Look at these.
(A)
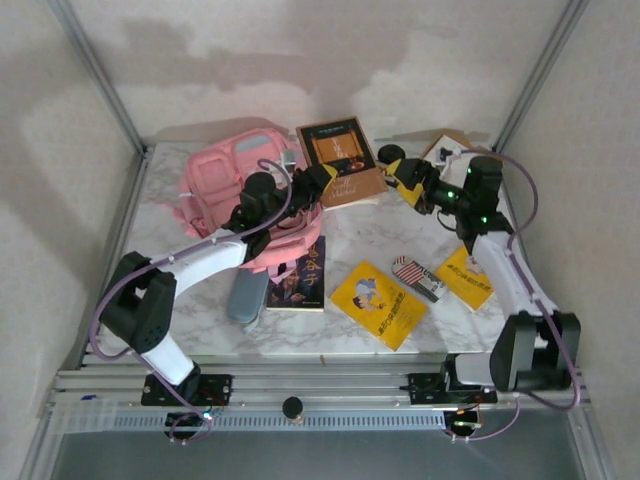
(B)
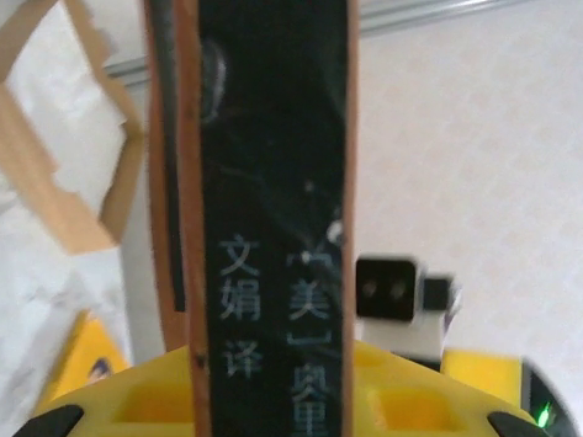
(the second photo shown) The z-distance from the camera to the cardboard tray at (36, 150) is 42.5 centimeters.
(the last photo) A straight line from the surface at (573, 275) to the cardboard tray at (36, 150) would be 64.3 centimeters long.
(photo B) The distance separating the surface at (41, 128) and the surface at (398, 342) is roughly 39.6 centimeters.
